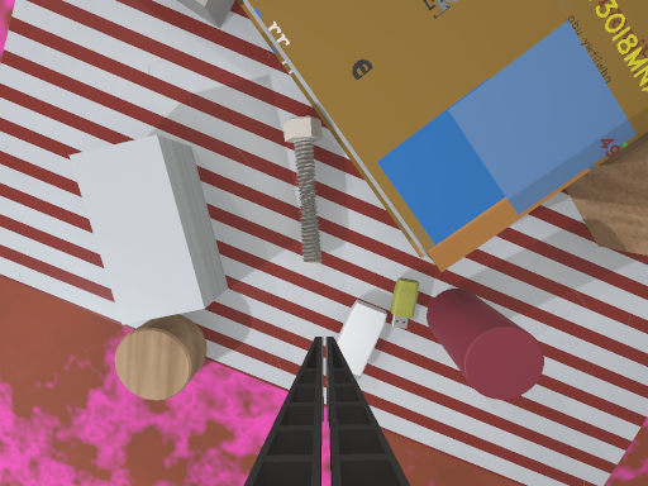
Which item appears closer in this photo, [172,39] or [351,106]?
[351,106]

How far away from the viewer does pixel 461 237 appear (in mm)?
130

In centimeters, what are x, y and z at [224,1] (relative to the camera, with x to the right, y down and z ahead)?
(-4.5, -11.0, 14.3)

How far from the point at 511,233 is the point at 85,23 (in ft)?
0.771

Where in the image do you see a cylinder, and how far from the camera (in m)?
(485,344), 0.118 m

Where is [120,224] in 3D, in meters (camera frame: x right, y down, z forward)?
(-0.087, -0.008, 0.135)

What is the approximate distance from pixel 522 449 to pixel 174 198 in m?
0.226

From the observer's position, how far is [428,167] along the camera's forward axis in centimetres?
12.6

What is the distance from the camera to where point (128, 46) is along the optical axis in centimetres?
15.4

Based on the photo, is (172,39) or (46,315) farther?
(46,315)

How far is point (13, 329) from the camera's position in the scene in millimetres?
178

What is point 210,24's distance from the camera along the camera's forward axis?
0.151m

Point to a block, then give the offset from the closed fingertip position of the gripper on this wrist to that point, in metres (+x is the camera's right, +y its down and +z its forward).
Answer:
(151, 227), offset (-0.074, -0.049, 0.010)

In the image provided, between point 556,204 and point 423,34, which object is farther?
point 556,204

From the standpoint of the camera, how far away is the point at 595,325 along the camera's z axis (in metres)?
0.167

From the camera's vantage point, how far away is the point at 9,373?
0.182 metres

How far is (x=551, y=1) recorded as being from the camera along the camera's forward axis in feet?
0.382

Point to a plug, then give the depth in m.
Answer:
(404,301), 0.160 m

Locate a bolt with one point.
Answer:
(303, 139)

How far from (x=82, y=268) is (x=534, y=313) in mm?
244

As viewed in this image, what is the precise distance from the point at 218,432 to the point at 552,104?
0.755 ft
